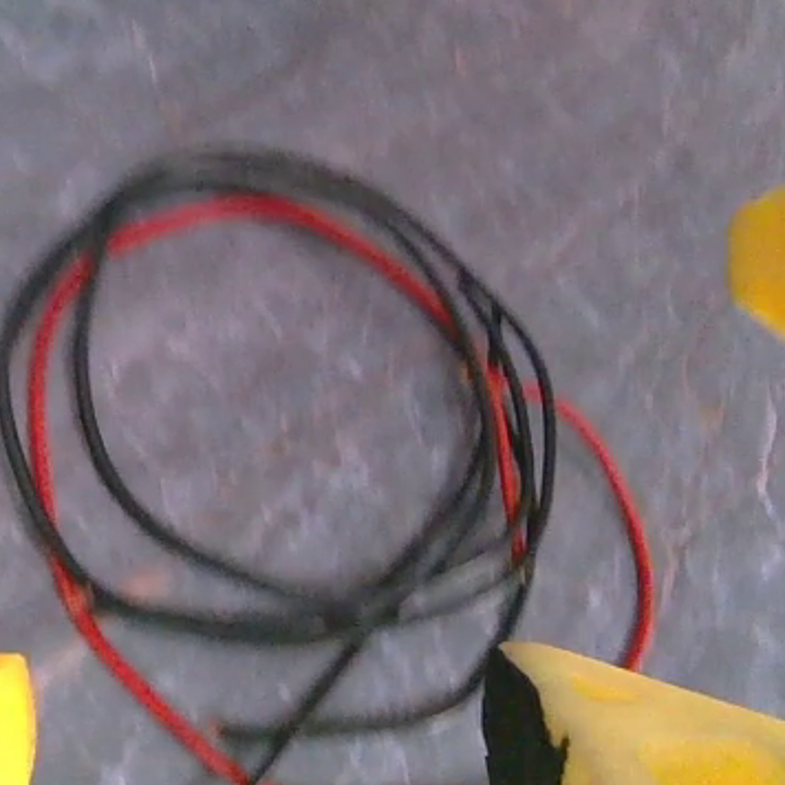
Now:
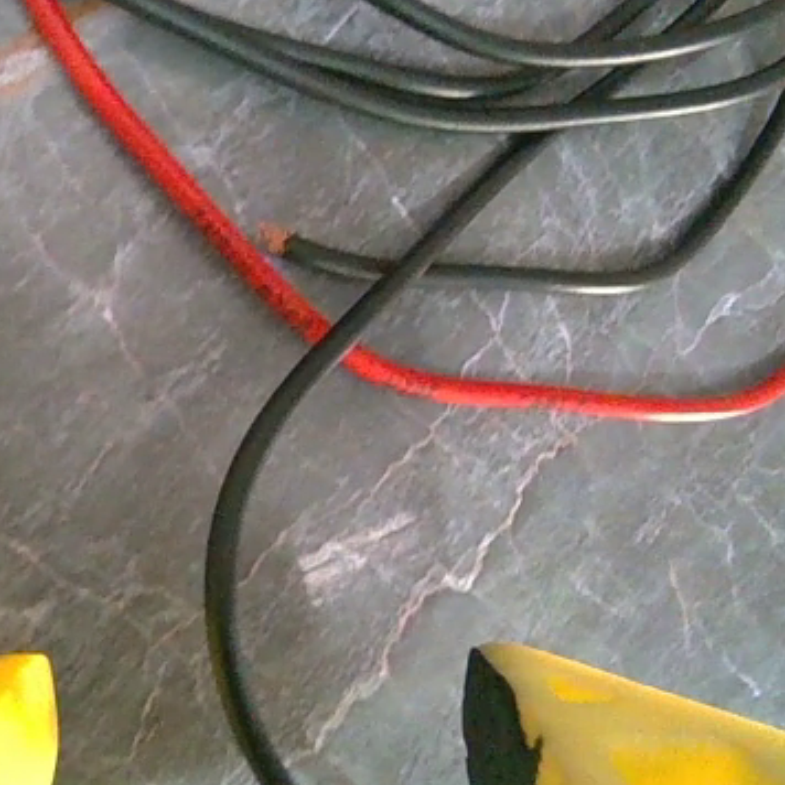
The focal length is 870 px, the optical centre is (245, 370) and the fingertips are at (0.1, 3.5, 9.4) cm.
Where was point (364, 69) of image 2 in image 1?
[258, 620]
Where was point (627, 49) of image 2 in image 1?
[416, 575]
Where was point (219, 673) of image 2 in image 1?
out of view
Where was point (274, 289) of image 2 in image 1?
[215, 756]
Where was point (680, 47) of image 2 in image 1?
[450, 567]
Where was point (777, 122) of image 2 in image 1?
[520, 600]
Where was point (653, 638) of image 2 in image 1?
out of view
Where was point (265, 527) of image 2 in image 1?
out of view
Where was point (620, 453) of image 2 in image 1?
out of view
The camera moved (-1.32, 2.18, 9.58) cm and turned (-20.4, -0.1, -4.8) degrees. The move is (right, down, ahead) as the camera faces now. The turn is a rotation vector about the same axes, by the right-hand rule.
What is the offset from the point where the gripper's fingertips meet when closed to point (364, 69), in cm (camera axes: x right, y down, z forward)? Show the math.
In image 1: (258, 620)
Lens distortion: small
Corrected for the turn = (258, 620) rotated by (20.4, 0.1, 4.8) degrees = (252, 304)
Parallax in y = 304 − 69 = 235 px
Pixels from centre = 304 − 370 = -66 px
Depth = (focal length × move down − pixels from centre × move ahead) / parallax = (870 × 2.18 − (-66) × 9.58) / 235 = (1896.6 − (-632.28)) / 235 = 2528.88 / 235 = 10.8 cm
Right of the camera = (x − centre x) × depth / focal length = (364 − 245) × 10.8 / 870 = 1.5 cm
Down from the camera = (y − centre y) × depth / focal length = (69 − 370) × 10.8 / 870 = -3.7 cm
From the fingertips = (right, down, depth) − fingertips = (1.5, -3.7, 10.8) − (0.1, 3.5, 9.4) = (1.4, -7.2, 1.4) cm
Between the fingers? no
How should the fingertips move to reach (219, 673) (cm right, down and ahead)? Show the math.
In image 1: out of view, so can't triangulate
Estimated depth ≈ 9.0 cm
Right of the camera = (x − centre x) × depth / focal length = (219 − 245) × 9.0 / 870 = -0.3 cm
Down from the camera = (y − centre y) × depth / focal length = (673 − 370) × 9.0 / 870 = 3.1 cm
From the fingertips = (right, down, depth) − fingertips = (-0.3, 3.1, 9.0) − (0.1, 3.5, 9.4) = (-0.4, -0.4, -0.4) cm
Between the fingers? yes
